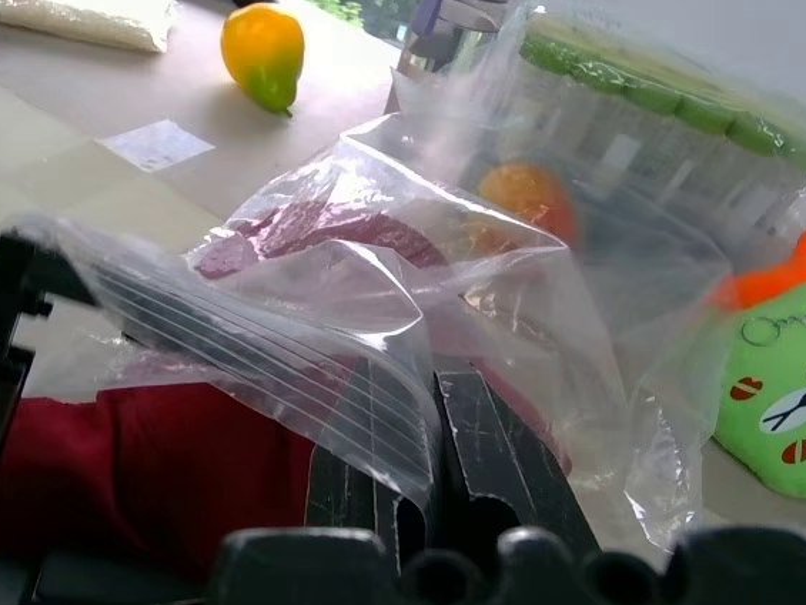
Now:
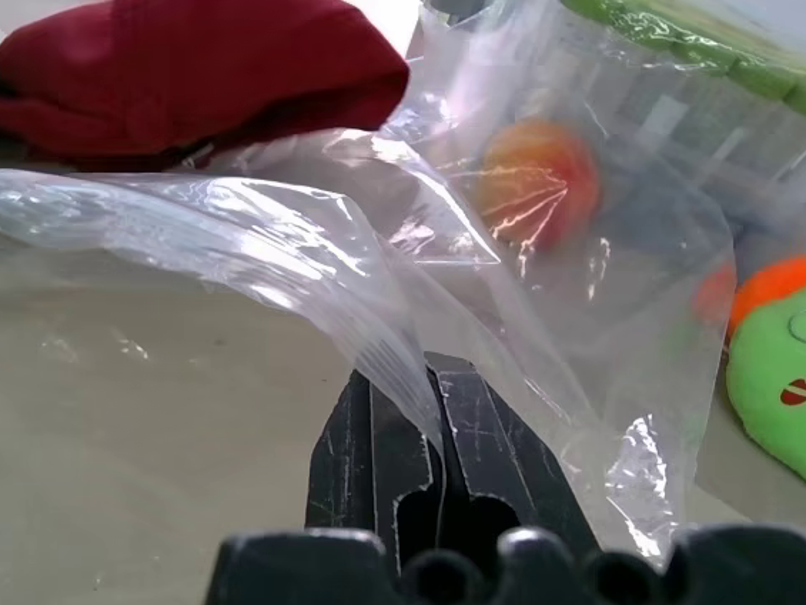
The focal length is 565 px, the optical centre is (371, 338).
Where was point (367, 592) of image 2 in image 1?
on the gripper
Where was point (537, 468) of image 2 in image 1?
on the gripper
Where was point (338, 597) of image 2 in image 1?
on the gripper
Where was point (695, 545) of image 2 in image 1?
on the gripper
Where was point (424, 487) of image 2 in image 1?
on the gripper
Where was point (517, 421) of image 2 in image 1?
on the gripper
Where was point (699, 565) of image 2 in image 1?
on the gripper
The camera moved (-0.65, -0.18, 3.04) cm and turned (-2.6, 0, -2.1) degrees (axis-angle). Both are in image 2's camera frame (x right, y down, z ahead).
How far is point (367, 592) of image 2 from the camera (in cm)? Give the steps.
Same point in image 1: it moves with the camera, so can't triangulate
Estimated depth ≈ 5.4 cm
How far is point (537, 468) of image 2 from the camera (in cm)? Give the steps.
Same point in image 1: it moves with the camera, so can't triangulate
Estimated depth ≈ 6.7 cm
